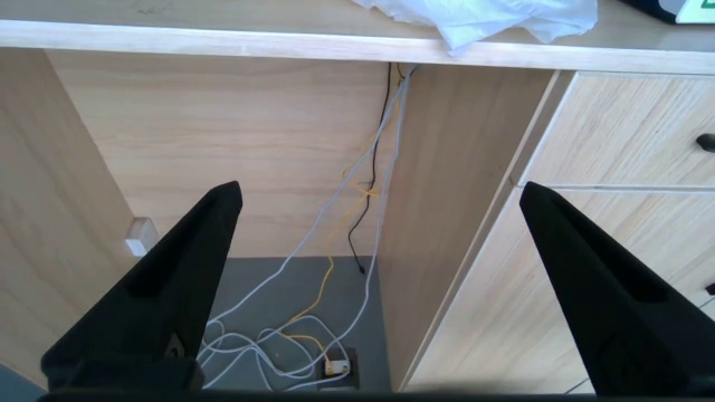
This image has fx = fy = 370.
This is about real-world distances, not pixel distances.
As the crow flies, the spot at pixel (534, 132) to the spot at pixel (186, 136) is 0.859 metres.
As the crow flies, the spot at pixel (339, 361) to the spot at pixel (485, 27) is 1.057 metres.
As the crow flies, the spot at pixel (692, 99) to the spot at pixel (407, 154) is 0.581 metres.
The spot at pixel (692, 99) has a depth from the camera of 0.348 metres.
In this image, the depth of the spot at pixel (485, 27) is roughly 0.273 metres.
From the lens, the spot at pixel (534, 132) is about 0.392 metres away.
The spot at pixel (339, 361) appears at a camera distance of 1.133 metres.
